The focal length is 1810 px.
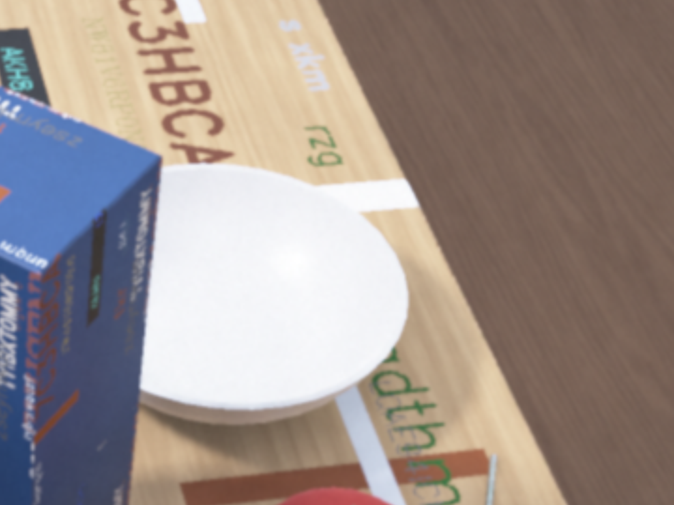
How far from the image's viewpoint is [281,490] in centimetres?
69.6

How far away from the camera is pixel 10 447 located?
21.07 inches

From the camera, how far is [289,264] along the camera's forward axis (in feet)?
2.55

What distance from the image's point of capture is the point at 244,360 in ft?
2.44

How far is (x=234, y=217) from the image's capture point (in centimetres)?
78.2

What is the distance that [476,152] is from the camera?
2342 mm

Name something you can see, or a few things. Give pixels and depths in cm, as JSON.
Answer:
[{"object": "box", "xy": [2, 317], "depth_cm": 50.3}, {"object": "bowl", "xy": [263, 296], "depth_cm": 77.3}]

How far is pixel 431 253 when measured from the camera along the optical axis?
817 mm
